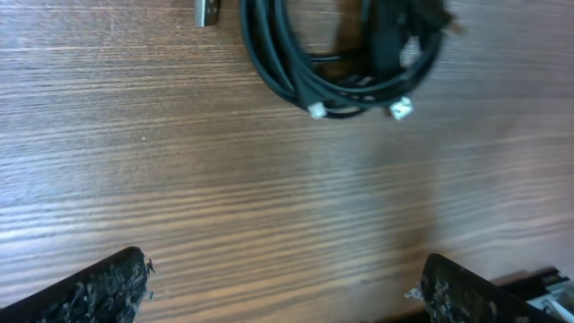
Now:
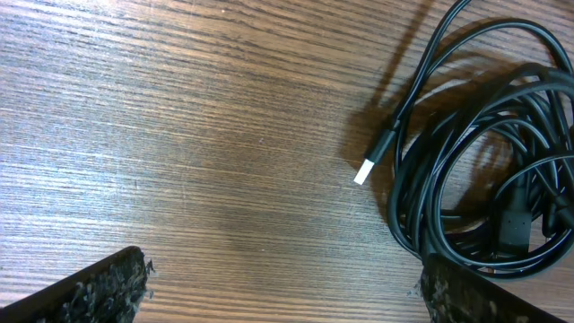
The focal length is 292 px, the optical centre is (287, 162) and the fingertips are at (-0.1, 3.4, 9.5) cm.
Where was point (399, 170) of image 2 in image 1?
[245, 7]
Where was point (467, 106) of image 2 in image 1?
out of view
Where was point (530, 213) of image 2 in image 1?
[395, 26]
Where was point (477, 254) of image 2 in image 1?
[354, 81]
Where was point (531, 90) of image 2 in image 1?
out of view
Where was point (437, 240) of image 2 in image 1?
[308, 78]
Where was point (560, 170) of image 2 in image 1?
out of view
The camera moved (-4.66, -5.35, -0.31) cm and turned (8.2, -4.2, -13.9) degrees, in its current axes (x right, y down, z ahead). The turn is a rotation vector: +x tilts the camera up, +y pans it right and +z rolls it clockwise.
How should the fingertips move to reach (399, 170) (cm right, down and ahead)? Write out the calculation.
Same point in image 1: (245, 7)
Lens distortion: small
Corrected for the turn = (245, 7) rotated by (-8.2, 4.2, 13.9) degrees = (299, 55)
Shift in y = 55 - 170 = -115 px
Pixels from centre = 55 - 162 = -107 px
Depth = (focal length × move down - pixels from centre × move ahead) / shift = (292 × (-5.35) - (-107) × (-0.31)) / (-115) = (-1562.2 - 33.17) / (-115) = -1595.37 / (-115) = 13.9 cm
Right of the camera = (x - centre x) × depth / focal length = (399 - 287) × 13.9 / 292 = 5.3 cm
Down from the camera = (y - centre y) × depth / focal length = (170 - 162) × 13.9 / 292 = 0.4 cm
From the fingertips = (right, down, depth) - fingertips = (5.3, 0.4, 13.9) - (-0.1, 3.4, 9.5) = (5.4, -3.0, 4.4) cm
Between the fingers? no
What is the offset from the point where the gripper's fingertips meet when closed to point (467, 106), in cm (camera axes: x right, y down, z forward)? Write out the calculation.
Same point in image 1: out of view, so can't triangulate
Depth ≈ 11.9 cm
Right of the camera = (x - centre x) × depth / focal length = (467 - 287) × 11.9 / 292 = 7.3 cm
Down from the camera = (y - centre y) × depth / focal length = (106 - 162) × 11.9 / 292 = -2.3 cm
From the fingertips = (right, down, depth) - fingertips = (7.3, -2.3, 11.9) - (-0.1, 3.4, 9.5) = (7.4, -5.7, 2.4) cm
Between the fingers? no
